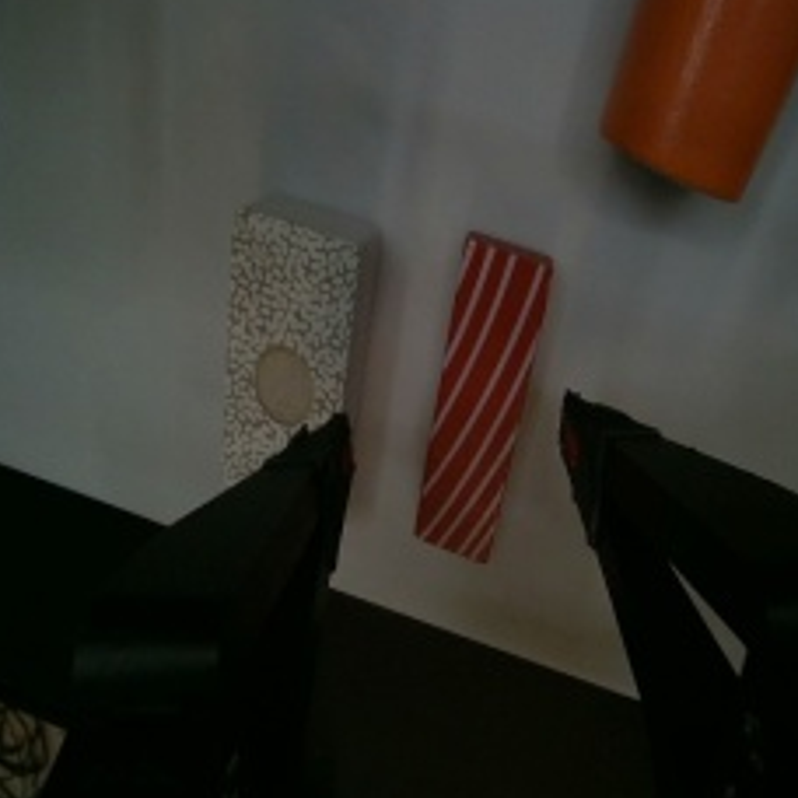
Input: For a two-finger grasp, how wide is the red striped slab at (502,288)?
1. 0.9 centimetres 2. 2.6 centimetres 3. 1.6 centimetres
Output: 2.
